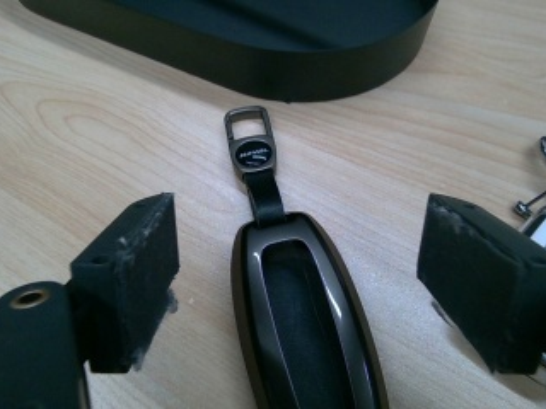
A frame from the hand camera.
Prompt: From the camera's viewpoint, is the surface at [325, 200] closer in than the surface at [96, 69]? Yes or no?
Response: Yes.

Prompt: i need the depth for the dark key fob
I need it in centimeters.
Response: 12 cm.

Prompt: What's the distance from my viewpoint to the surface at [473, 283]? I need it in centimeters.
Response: 8 cm.

